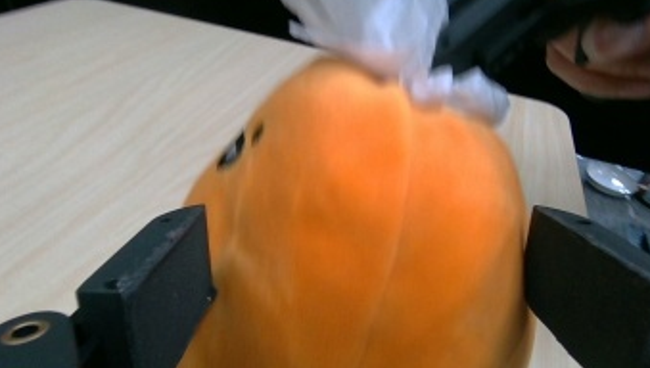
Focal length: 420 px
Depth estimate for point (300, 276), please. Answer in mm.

Looks like 93 millimeters.

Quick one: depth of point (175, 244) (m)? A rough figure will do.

The depth is 0.08 meters.

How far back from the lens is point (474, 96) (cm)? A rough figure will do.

Close to 12 centimeters.

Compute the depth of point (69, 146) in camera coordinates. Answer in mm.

That's 285 millimeters.

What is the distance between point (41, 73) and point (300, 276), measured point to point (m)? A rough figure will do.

Looks like 0.38 meters.

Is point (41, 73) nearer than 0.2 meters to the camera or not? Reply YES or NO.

NO

